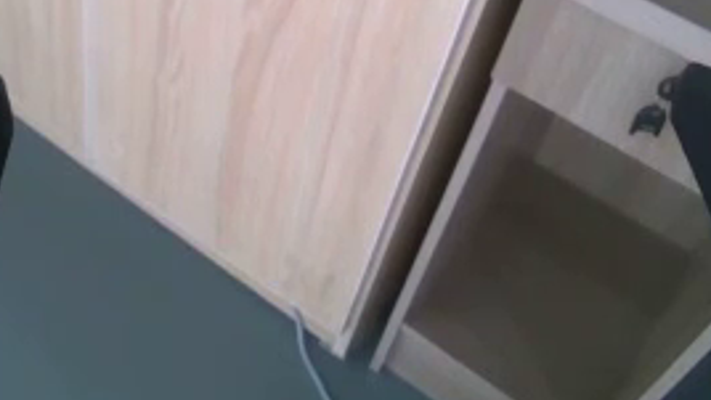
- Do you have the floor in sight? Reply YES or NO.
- YES.
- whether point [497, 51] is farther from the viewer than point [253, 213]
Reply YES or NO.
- NO.
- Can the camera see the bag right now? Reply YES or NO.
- NO.
